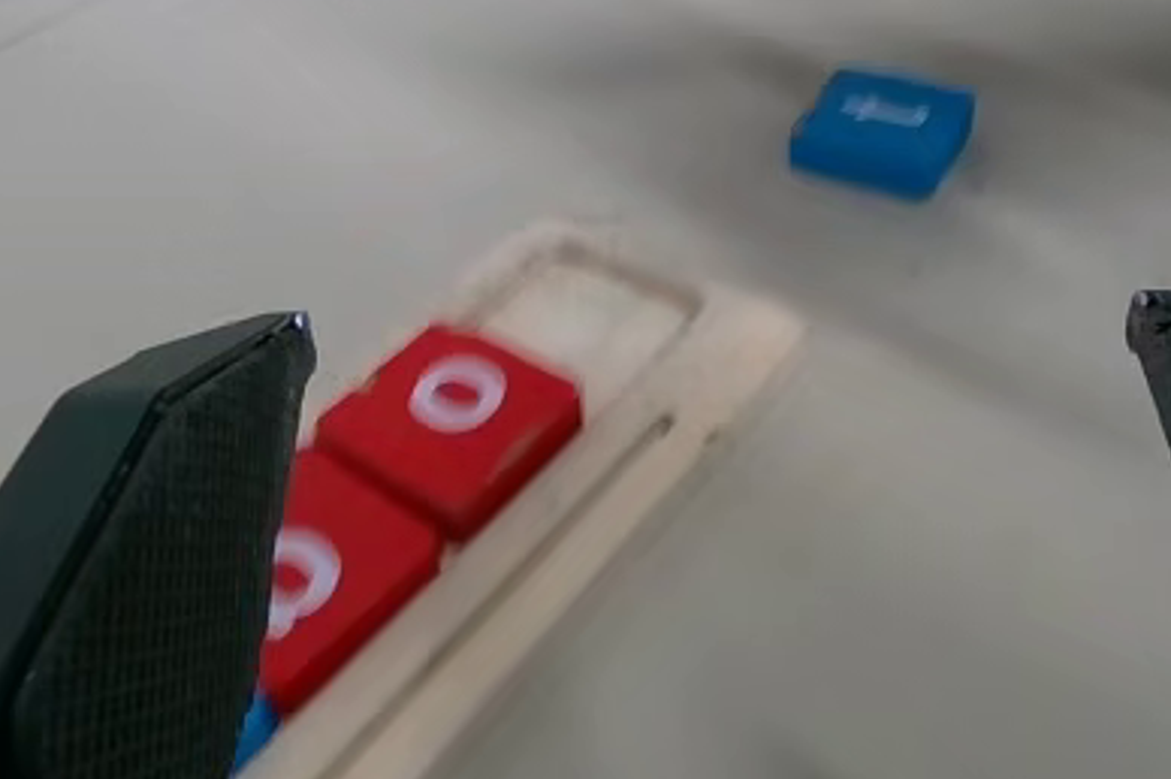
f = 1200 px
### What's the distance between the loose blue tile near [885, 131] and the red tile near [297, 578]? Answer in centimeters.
13.9 cm

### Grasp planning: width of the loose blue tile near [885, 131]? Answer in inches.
1.2 in

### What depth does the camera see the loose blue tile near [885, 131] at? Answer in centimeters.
23.2 cm

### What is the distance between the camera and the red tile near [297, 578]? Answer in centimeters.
15.6 cm

